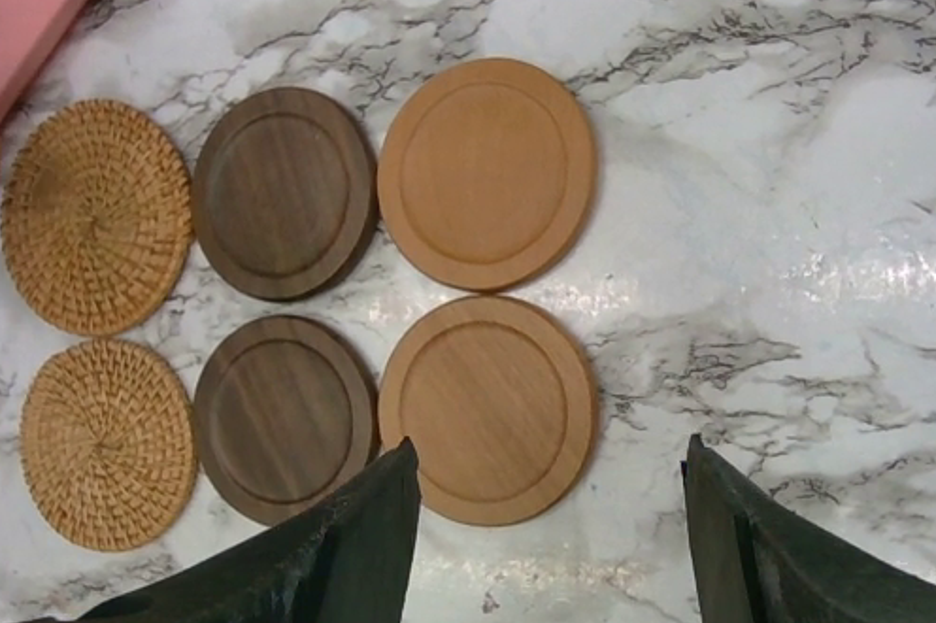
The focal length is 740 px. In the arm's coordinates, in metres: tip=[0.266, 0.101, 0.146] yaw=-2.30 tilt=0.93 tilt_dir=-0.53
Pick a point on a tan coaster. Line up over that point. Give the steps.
Tan coaster: pixel (489, 387)
Spot straight below the gripper: (656, 432)
Gap right in the image ≈ -0.063 m
Gap up in the image ≈ 0.017 m
Image right, in the arm's axes = (cos(yaw), sin(yaw)) = (cos(-2.30), sin(-2.30)) = (-0.666, -0.746)
Image up, in the arm's axes = (-sin(yaw), cos(yaw)) = (0.746, -0.666)
Move = gap right × image right + gap up × image up = -0.063 × (-0.666, -0.746) + 0.017 × (0.746, -0.666) = (0.055, 0.036) m
New position = tip + move = (0.266, 0.101) + (0.055, 0.036) = (0.321, 0.137) m
Distance to move = √(0.055² + 0.036²) = 0.066 m
Lined up to begin with (within 0.02 m)? 0.066 ≥ 0.02, so no
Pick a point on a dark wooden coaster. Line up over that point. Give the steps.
Dark wooden coaster: pixel (284, 174)
Spot straight below the gripper: (656, 432)
Gap right in the image ≈ -0.153 m
Gap up in the image ≈ 0.108 m
Image right, in the arm's axes = (cos(yaw), sin(yaw)) = (cos(-2.30), sin(-2.30)) = (-0.666, -0.746)
Image up, in the arm's axes = (-sin(yaw), cos(yaw)) = (0.746, -0.666)
Move = gap right × image right + gap up × image up = -0.153 × (-0.666, -0.746) + 0.108 × (0.746, -0.666) = (0.182, 0.042) m
New position = tip + move = (0.266, 0.101) + (0.182, 0.042) = (0.448, 0.143) m
Distance to move = √(0.182² + 0.042²) = 0.187 m
Lined up to begin with (within 0.02 m)? 0.187 ≥ 0.02, so no
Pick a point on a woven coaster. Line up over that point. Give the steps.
Woven coaster: pixel (95, 204)
Spot straight below the gripper: (656, 432)
Gap right in the image ≈ -0.253 m
Gap up in the image ≈ 0.103 m
Image right, in the arm's axes = (cos(yaw), sin(yaw)) = (cos(-2.30), sin(-2.30)) = (-0.666, -0.746)
Image up, in the arm's axes = (-sin(yaw), cos(yaw)) = (0.746, -0.666)
Move = gap right × image right + gap up × image up = -0.253 × (-0.666, -0.746) + 0.103 × (0.746, -0.666) = (0.245, 0.120) m
New position = tip + move = (0.266, 0.101) + (0.245, 0.120) = (0.511, 0.221) m
Distance to move = √(0.245² + 0.120²) = 0.273 m
Lined up to begin with (within 0.02 m)? 0.273 ≥ 0.02, so no
